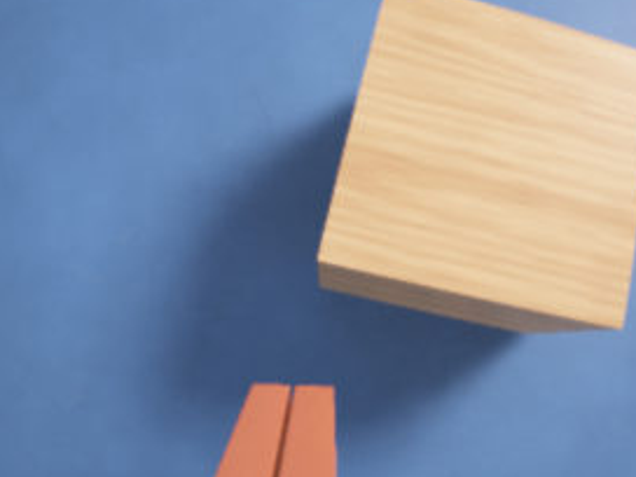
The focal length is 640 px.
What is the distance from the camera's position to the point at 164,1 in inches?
7.06

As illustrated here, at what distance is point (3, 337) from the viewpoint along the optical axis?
0.538 feet

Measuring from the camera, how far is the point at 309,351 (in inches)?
6.42

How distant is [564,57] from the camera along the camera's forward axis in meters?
0.115

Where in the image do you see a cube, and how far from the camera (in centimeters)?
(492,169), 11.1 centimeters

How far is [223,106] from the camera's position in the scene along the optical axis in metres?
0.174

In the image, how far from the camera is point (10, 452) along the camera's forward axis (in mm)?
159

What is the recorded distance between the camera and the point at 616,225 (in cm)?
10.9

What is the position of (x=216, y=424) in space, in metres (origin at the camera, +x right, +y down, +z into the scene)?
(-0.027, 0.048, 0.160)

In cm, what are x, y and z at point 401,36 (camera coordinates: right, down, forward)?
(1.5, -3.8, 11.6)

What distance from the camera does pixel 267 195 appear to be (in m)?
0.170
